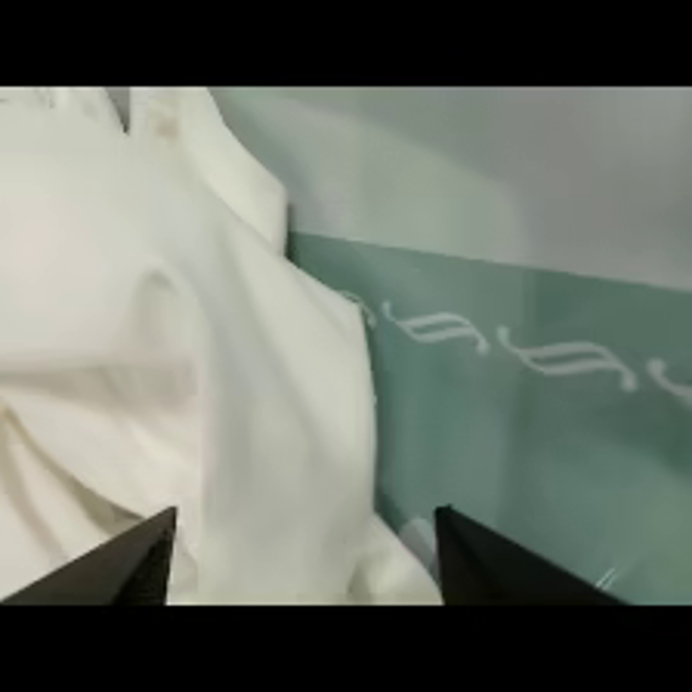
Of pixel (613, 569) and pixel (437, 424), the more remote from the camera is pixel (437, 424).
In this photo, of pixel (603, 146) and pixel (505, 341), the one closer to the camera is pixel (603, 146).
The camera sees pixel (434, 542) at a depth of 21 centimetres.
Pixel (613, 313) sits 15 centimetres from the camera.
